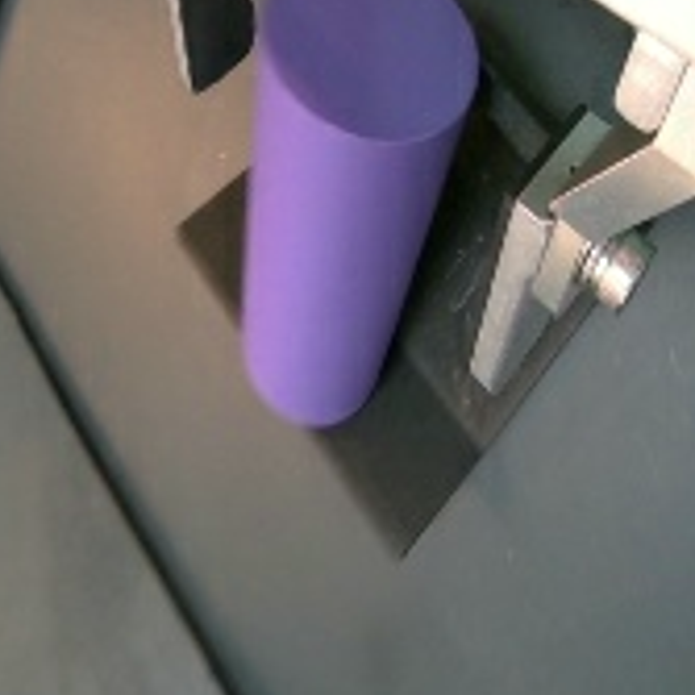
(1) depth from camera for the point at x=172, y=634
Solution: 0.295 m.
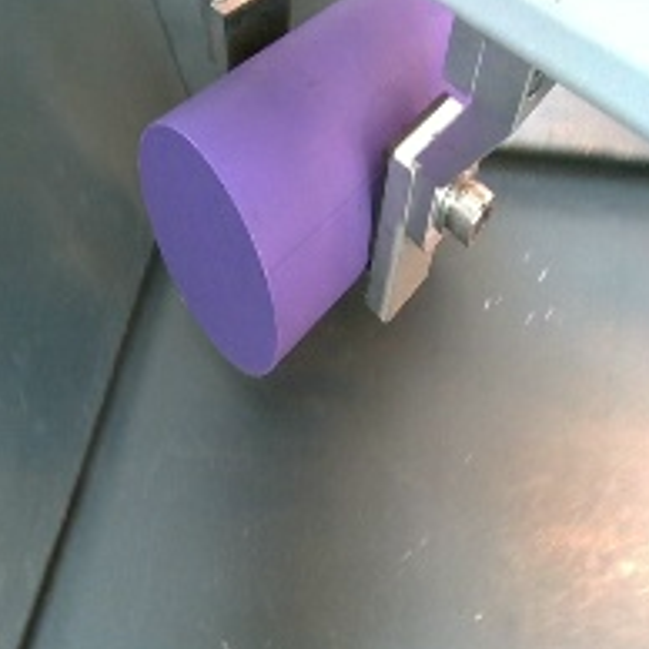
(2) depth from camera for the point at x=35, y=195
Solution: 0.136 m.
